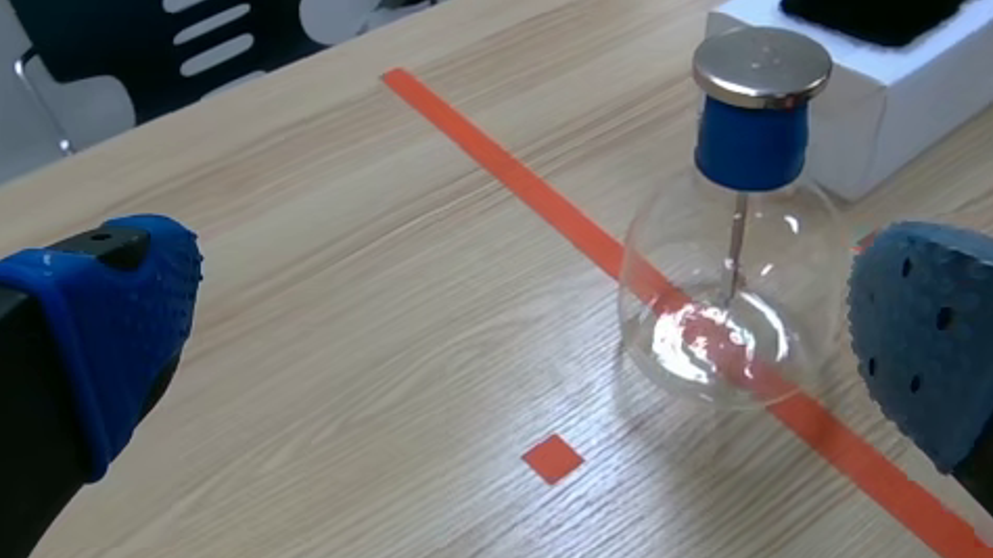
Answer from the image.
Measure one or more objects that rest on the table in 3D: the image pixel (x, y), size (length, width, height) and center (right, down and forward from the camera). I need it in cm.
1. clear glass bottle: [734, 270]; [8.3, 6.5, 15.4]; [9.4, -1.0, 33.2] cm

